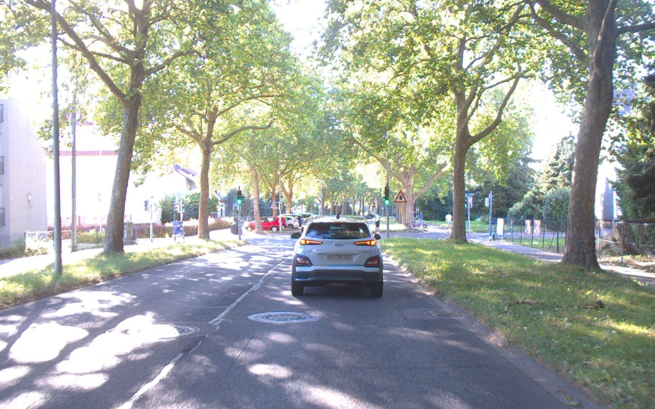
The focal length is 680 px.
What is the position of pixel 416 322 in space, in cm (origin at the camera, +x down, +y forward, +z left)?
(172, 1032, -137)

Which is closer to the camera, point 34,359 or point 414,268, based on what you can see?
point 34,359

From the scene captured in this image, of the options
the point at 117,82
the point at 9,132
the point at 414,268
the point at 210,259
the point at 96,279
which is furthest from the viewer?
the point at 9,132

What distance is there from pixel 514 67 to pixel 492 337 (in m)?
19.4

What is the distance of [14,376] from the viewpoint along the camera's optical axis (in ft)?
21.7

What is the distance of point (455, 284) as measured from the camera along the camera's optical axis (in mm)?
13888

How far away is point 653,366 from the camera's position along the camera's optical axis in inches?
247

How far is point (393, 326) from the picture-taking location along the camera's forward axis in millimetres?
9829

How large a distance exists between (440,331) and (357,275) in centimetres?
344

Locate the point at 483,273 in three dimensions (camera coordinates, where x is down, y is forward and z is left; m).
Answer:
(1.55, 15.73, -3.65)

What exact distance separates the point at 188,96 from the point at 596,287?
909 inches

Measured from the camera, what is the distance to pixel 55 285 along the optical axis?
14.0 metres

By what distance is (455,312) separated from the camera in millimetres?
11159

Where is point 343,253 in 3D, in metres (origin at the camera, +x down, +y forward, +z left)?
(0.88, 12.73, -0.30)

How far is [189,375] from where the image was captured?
22.1 ft

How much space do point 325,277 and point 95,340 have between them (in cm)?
497

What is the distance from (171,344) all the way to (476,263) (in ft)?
41.6

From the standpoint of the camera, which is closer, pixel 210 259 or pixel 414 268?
pixel 414 268

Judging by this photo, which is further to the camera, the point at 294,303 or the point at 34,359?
the point at 294,303

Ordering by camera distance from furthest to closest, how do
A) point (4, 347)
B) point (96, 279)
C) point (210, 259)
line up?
point (210, 259), point (96, 279), point (4, 347)

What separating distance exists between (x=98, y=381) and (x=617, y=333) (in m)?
5.66

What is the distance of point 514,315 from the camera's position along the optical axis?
31.8 feet

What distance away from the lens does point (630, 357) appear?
6.64m
